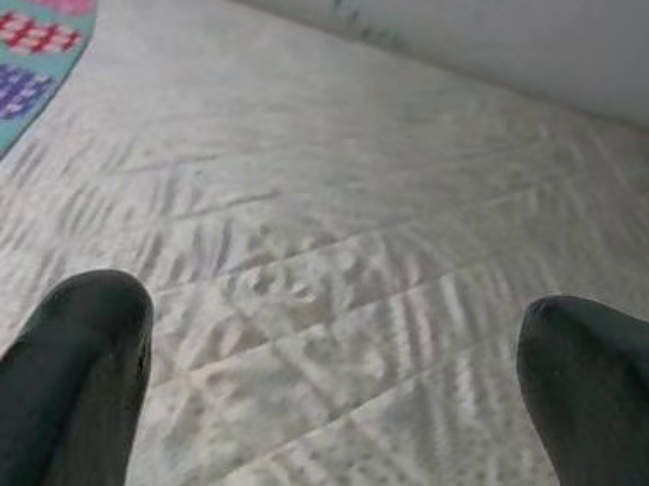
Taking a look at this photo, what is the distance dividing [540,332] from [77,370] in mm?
62

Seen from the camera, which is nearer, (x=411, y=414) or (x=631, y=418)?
(x=631, y=418)

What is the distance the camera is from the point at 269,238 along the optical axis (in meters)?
0.73

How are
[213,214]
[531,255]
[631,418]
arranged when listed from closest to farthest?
[631,418] → [213,214] → [531,255]

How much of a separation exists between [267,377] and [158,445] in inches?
4.63

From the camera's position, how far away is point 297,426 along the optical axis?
0.54 metres

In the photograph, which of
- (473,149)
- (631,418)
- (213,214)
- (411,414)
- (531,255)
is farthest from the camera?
(473,149)

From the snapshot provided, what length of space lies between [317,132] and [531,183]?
340 mm

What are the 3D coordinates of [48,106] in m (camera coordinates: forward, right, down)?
(0.807, -0.321, -0.158)

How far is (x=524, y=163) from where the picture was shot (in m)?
1.12

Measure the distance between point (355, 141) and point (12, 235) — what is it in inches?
20.06

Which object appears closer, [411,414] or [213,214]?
[411,414]

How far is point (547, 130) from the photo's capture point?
4.185 feet

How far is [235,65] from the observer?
1061 mm

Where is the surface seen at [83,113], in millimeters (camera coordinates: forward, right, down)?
(815, -283, -151)

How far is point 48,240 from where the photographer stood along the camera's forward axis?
2.048 ft

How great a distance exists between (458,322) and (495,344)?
43 millimetres

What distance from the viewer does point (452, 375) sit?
0.65m

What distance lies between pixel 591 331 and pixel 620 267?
936 mm

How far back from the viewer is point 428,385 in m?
0.63

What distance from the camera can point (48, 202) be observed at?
26.23 inches

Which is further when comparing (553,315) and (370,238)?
(370,238)

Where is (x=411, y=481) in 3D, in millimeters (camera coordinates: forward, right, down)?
(535, 68, 185)
